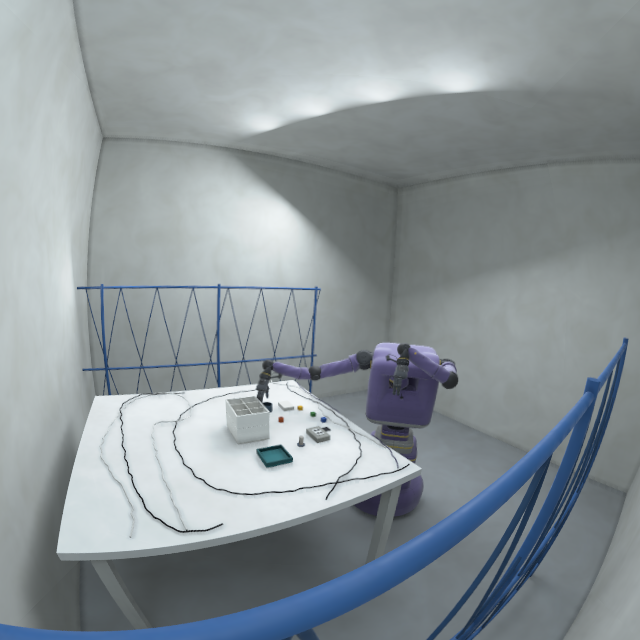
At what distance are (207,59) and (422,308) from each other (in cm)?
349.1

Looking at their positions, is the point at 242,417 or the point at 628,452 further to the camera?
the point at 628,452

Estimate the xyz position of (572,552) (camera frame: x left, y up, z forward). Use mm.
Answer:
(-1660, -1529, 1156)

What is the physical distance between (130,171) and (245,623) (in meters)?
3.338

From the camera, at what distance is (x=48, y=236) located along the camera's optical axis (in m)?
1.275

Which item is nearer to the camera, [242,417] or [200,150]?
[242,417]

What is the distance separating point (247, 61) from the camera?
1.412 meters

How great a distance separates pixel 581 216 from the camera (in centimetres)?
201.5

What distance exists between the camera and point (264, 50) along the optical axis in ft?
4.300

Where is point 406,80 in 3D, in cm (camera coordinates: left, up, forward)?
(-55.4, 153.3, 153.8)

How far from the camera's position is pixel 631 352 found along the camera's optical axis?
1669 mm

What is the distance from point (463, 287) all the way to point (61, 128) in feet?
12.657

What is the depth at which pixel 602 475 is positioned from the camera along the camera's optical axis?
175.8 cm

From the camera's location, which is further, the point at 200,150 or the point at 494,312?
the point at 494,312

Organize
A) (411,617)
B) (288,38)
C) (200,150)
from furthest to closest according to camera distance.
(200,150) > (288,38) > (411,617)

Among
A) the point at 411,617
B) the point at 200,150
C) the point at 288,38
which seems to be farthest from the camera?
the point at 200,150

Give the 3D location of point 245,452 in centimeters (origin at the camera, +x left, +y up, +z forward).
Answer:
(35.2, -62.6, 135.9)

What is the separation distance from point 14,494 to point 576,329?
3819 millimetres

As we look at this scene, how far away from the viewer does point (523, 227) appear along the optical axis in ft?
8.429

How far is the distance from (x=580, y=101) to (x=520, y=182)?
1420 millimetres

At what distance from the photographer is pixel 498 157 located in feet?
7.968

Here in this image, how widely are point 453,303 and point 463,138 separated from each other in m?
1.859

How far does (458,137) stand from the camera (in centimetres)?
222.4
